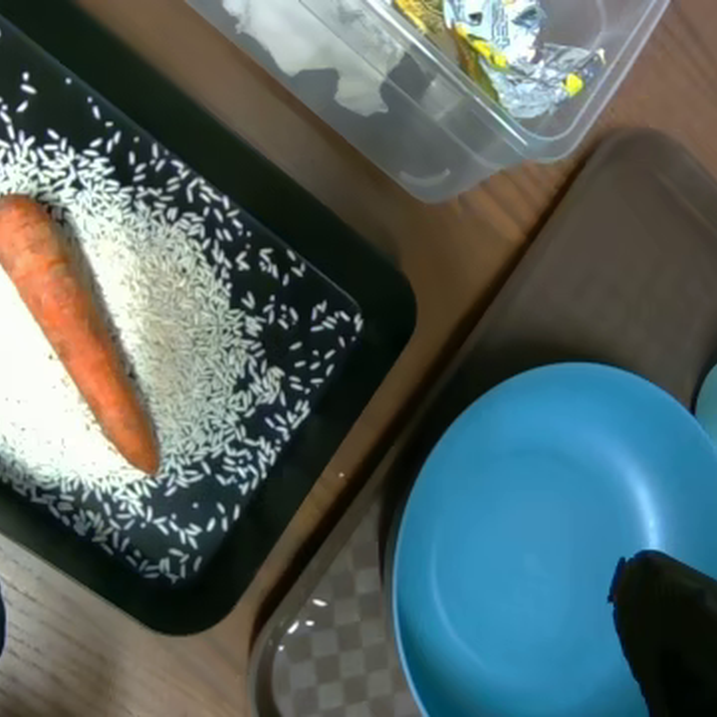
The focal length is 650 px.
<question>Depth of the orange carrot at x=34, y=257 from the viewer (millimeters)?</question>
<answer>The depth is 260 mm.</answer>
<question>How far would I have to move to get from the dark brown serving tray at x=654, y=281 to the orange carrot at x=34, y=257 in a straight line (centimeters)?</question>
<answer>34.5 cm</answer>
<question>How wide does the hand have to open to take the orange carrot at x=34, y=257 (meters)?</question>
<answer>My estimate is 0.024 m.</answer>
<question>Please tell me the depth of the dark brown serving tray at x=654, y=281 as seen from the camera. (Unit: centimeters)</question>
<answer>That's 38.9 cm.</answer>
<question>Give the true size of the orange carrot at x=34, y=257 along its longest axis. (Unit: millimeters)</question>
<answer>Maybe 128 mm.</answer>
